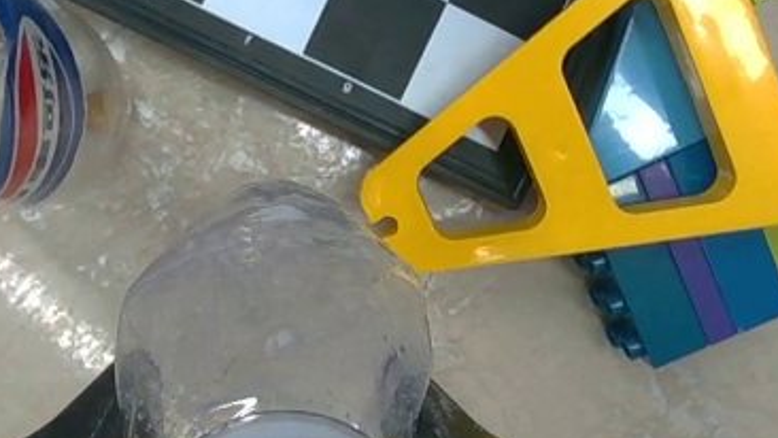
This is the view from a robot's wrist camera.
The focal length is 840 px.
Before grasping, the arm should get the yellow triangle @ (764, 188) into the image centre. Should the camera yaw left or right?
right
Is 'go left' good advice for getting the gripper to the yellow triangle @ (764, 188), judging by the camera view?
no
